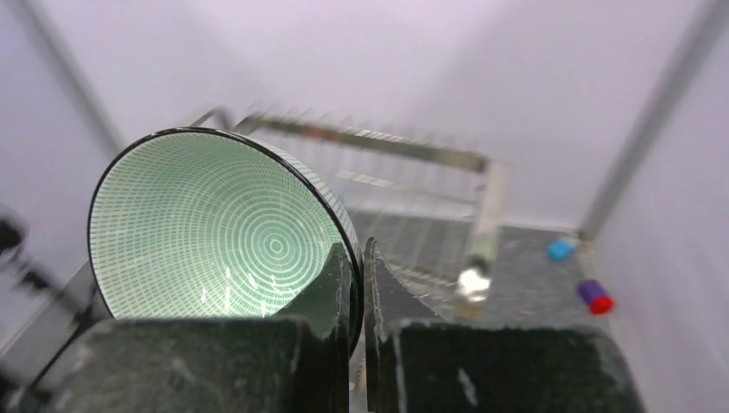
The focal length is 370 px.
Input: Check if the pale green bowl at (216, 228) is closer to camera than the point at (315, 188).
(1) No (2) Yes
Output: 1
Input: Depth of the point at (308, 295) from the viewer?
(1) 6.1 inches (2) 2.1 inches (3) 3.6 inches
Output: 3
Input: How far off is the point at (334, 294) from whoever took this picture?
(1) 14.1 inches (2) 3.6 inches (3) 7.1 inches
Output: 2
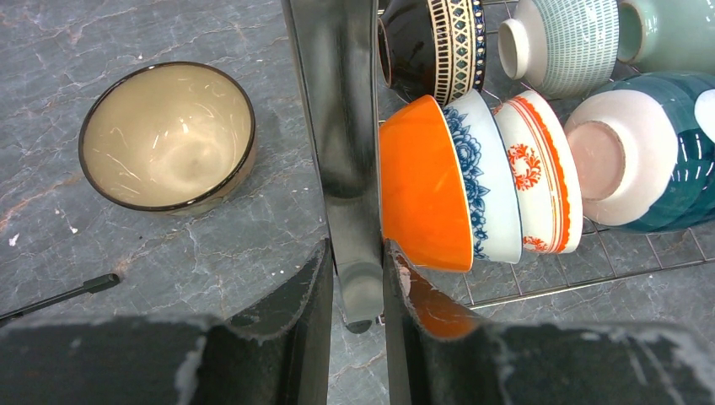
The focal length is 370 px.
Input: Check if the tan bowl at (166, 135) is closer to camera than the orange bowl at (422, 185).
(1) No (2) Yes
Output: 1
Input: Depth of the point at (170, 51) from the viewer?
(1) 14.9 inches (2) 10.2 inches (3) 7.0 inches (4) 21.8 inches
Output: 1
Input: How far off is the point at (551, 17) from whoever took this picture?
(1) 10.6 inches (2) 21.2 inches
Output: 1
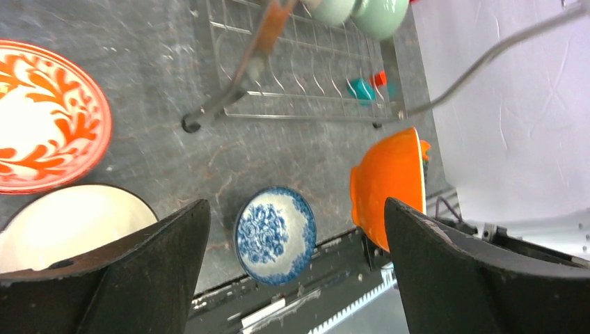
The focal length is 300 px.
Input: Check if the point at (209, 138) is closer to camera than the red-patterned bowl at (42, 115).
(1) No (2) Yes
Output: 1
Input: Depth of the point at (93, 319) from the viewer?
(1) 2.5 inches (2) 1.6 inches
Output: 1
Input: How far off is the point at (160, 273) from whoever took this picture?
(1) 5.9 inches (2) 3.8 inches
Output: 2
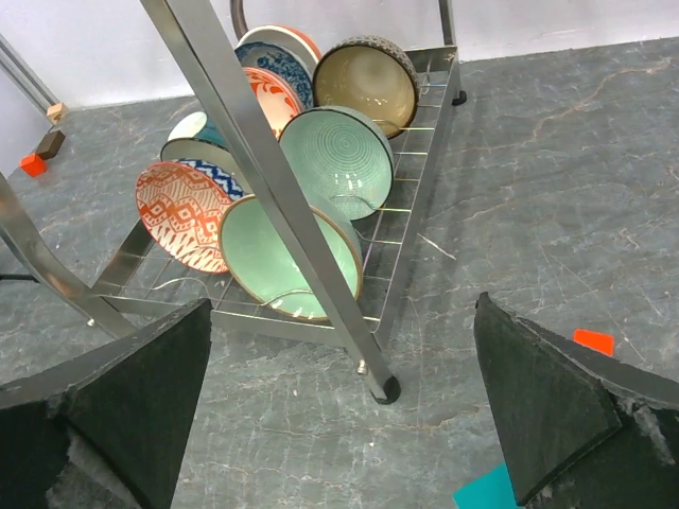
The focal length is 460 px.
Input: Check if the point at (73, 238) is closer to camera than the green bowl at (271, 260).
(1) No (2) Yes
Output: 1
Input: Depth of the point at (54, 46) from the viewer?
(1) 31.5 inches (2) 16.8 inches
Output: 1
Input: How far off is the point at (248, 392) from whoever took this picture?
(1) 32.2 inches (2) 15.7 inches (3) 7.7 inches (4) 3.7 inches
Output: 2
